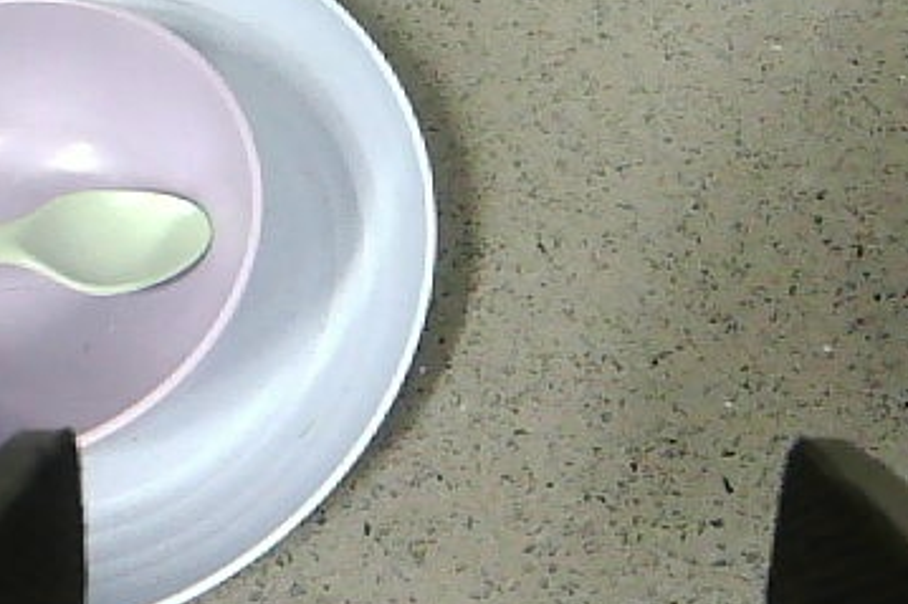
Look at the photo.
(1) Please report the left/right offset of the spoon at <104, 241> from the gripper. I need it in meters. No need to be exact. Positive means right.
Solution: -0.09
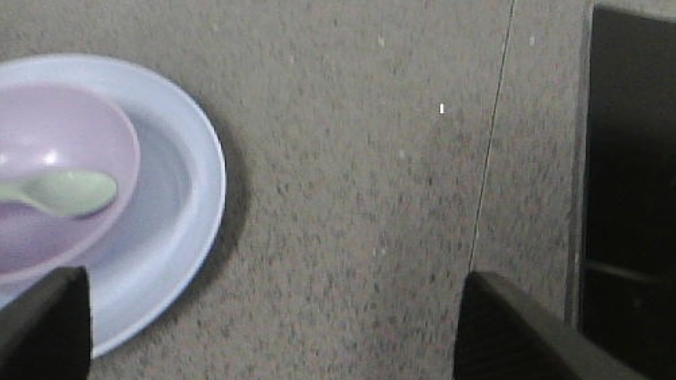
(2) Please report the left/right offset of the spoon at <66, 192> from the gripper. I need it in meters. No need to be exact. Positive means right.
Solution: -0.12
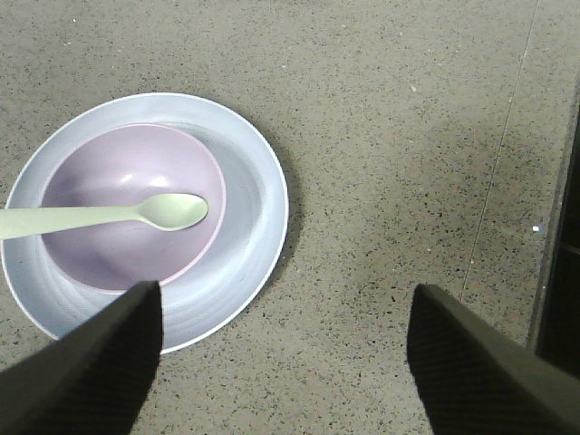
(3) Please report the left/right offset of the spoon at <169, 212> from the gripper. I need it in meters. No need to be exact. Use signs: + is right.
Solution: -0.09
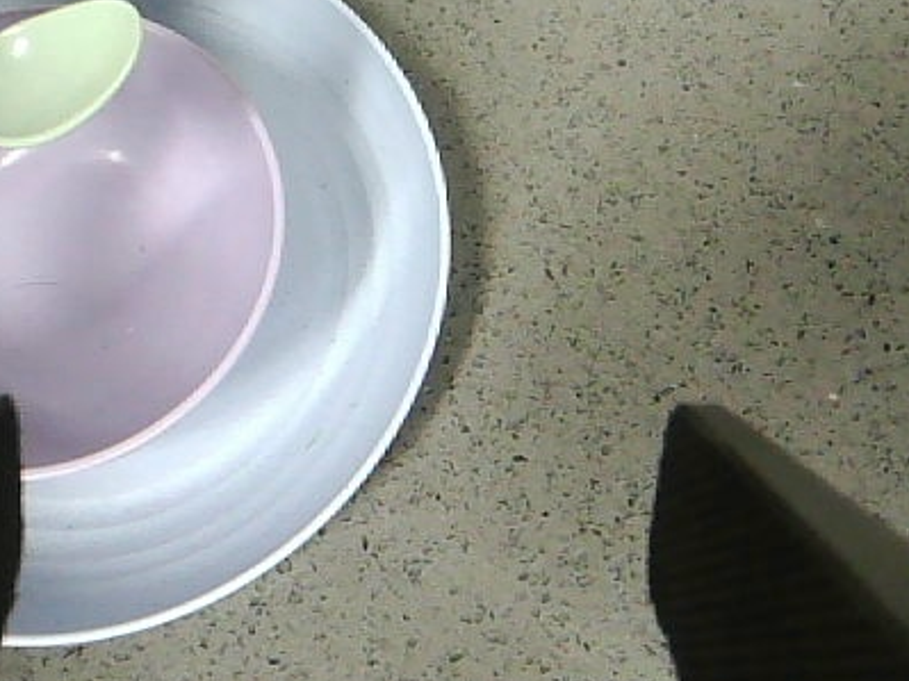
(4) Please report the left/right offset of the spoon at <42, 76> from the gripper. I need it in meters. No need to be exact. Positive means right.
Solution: -0.07
